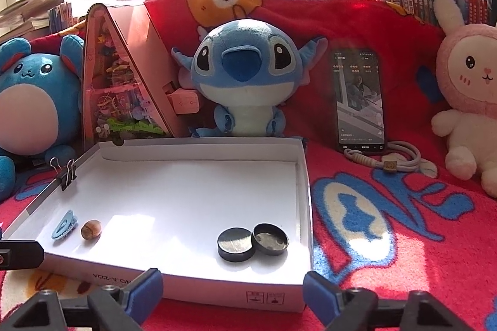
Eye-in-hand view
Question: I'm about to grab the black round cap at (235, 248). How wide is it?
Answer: 3.0cm

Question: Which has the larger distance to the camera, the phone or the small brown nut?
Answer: the phone

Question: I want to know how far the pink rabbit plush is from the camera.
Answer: 29.5cm

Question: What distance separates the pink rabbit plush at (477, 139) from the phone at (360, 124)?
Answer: 18.4cm

